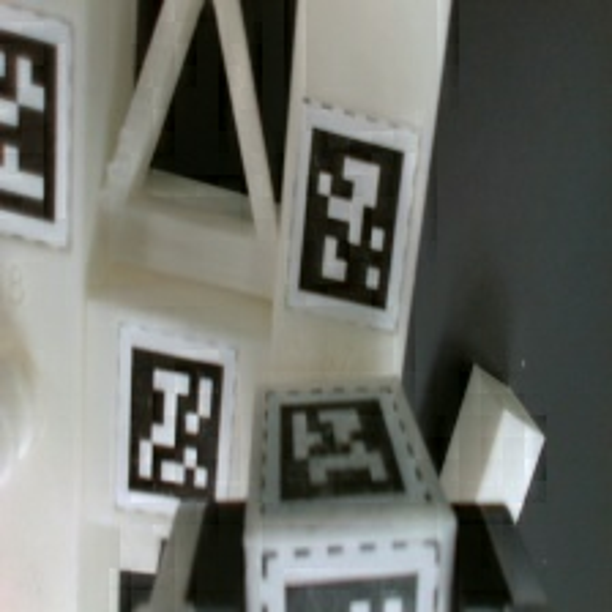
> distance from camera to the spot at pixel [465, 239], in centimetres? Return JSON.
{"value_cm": 20.1}
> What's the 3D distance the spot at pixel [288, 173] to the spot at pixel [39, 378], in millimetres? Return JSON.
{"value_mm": 58}
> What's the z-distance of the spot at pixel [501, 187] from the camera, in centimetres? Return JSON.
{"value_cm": 19.9}
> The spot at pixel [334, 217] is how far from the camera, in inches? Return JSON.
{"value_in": 3.6}
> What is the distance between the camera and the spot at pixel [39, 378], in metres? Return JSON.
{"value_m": 0.091}
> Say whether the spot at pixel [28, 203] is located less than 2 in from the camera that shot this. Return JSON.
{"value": false}
